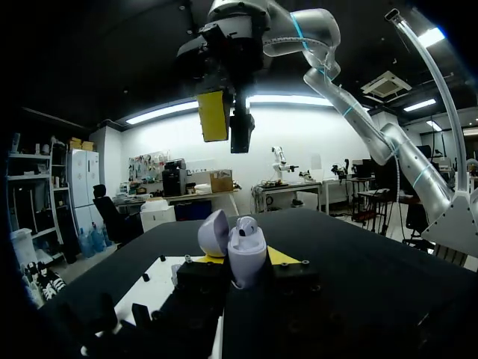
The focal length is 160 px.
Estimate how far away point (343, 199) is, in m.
3.176
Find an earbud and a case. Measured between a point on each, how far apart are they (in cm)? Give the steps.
Earbud: at (246, 223), depth ~ 10.8 cm
Case: at (246, 256), depth ~ 8.6 cm
Offset across the image ~ 1.6 cm
Depth offset = 10.8 - 8.6 = 2.2 cm
Distance = sqrt(offset across the image**2 + depth offset**2) = sqrt(1.6**2 + 2.2**2) = 2.7 cm
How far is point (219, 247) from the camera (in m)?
0.093
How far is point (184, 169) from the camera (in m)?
2.750
